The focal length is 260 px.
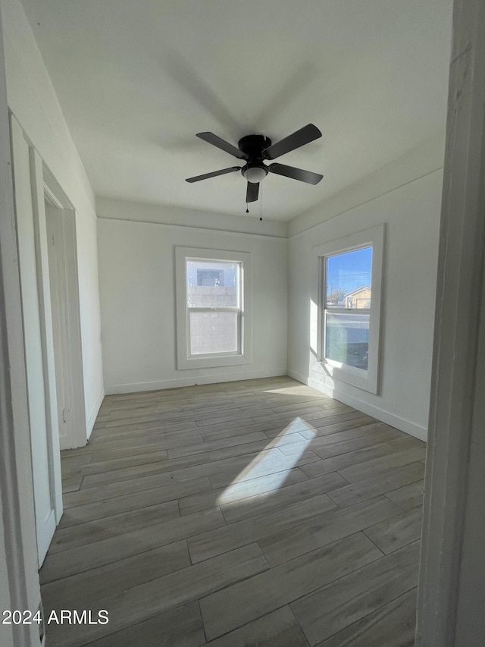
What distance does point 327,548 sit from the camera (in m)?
1.32

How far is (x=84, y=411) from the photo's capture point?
7.17ft

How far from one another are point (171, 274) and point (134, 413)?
189 centimetres

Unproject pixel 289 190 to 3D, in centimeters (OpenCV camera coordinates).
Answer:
(56, -158, 303)

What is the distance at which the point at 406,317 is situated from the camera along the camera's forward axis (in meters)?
2.44

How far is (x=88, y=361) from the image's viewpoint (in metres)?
2.50

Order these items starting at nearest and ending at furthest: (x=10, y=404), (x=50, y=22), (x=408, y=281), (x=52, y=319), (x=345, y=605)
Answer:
(x=10, y=404) < (x=345, y=605) < (x=50, y=22) < (x=52, y=319) < (x=408, y=281)

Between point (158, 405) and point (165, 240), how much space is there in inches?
87.0

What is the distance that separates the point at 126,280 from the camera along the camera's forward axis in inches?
136

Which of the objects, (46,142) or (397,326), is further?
(397,326)

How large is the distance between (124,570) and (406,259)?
118 inches

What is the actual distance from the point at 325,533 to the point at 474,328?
150 cm

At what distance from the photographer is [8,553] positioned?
429 millimetres

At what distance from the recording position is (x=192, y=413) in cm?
291

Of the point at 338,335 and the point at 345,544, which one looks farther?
the point at 338,335

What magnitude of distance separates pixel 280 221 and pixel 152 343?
9.09ft

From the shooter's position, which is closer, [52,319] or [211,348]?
[52,319]

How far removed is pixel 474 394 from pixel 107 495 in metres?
2.03

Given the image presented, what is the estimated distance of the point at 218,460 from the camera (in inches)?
80.3

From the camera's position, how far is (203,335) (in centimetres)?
398

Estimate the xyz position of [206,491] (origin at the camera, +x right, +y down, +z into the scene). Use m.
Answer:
(-0.24, 1.11, 1.70)

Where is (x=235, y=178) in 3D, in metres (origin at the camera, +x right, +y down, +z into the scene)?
(-0.08, -1.55, 2.74)

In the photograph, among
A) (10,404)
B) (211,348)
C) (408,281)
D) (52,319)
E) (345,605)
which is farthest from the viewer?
(211,348)
